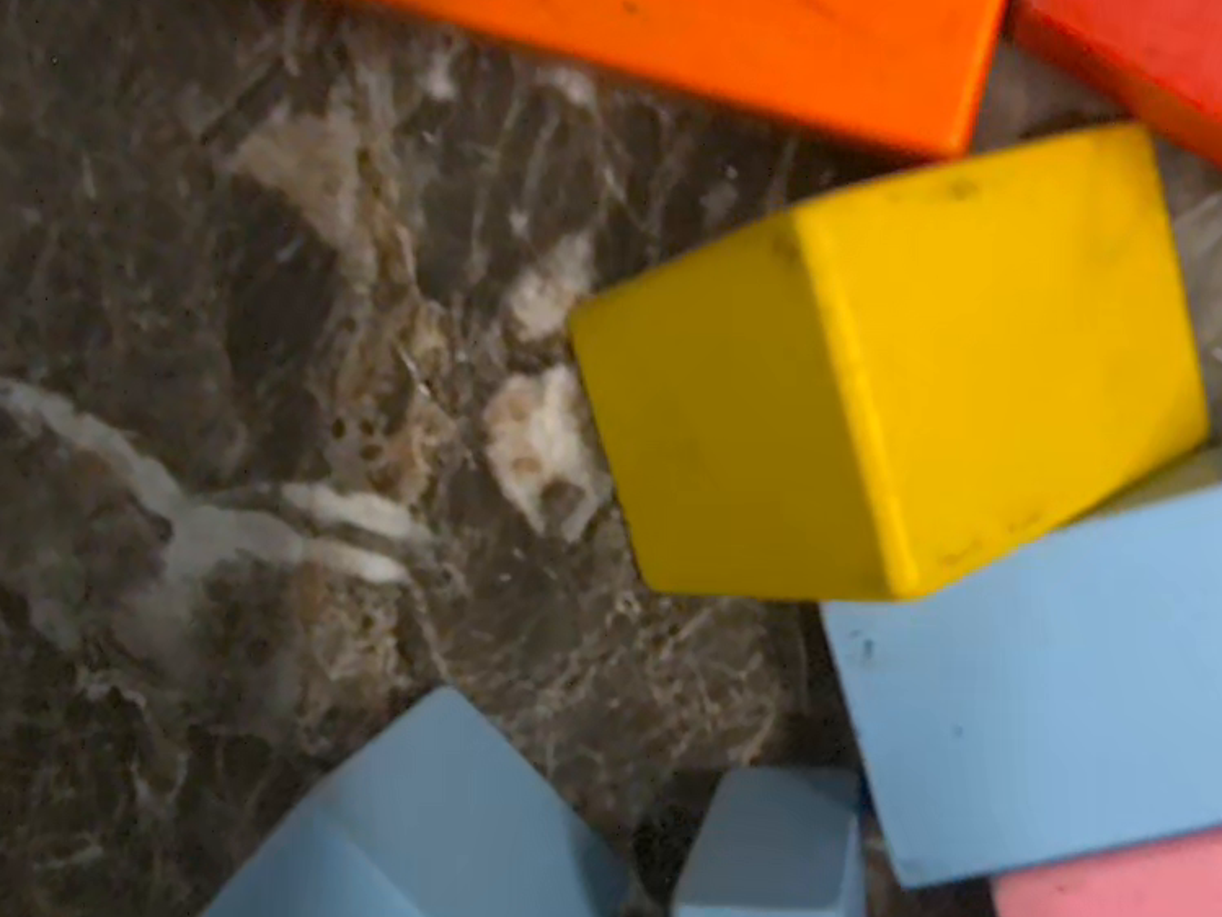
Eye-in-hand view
need width of the yellow cube at (875, 389)
Measure in millimetres. Reply in plain English.
=> About 28 mm.
I need the length of the yellow cube at (875, 389). Measure in millimetres. Reply in plain English.
=> It's 56 mm long.
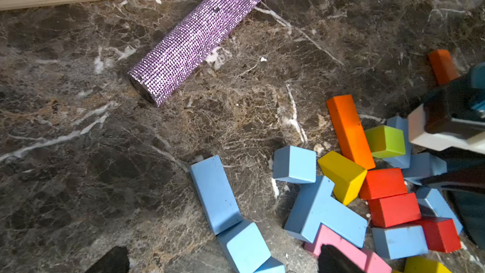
need width of the blue block at (222, 212)
Measure in millimetres. Reply in plain English.
=> About 30 mm.
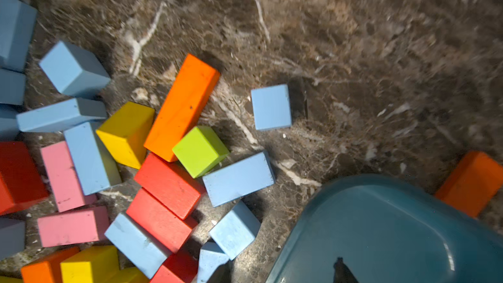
need width of the orange block at (198, 77)
Measure in millimetres. Reply in plain English.
=> About 32 mm.
